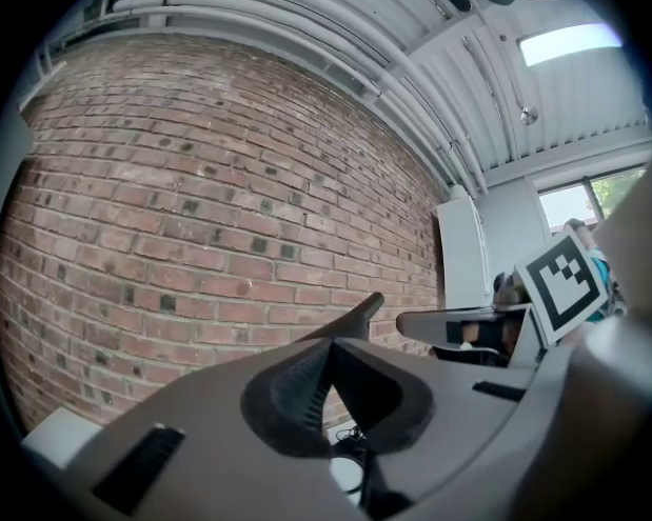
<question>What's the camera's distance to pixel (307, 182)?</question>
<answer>20 in.</answer>
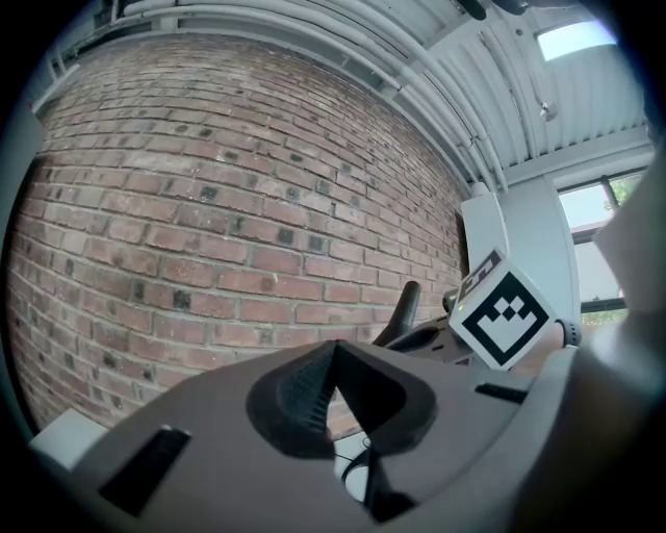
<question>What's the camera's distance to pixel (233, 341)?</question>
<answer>11 in.</answer>
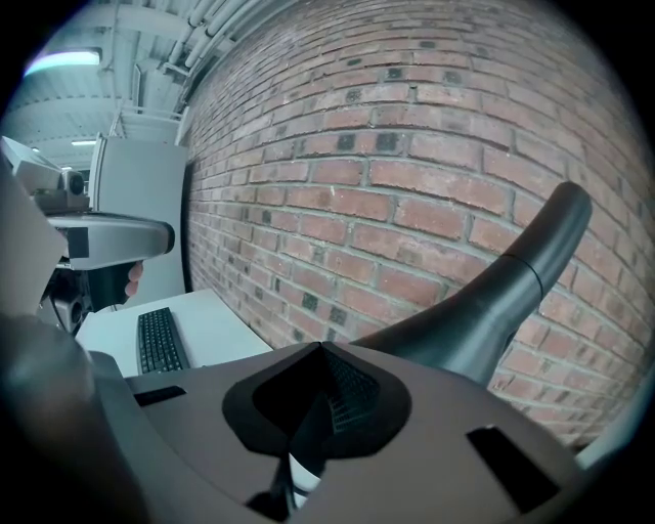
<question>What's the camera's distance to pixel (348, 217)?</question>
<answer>11 in.</answer>
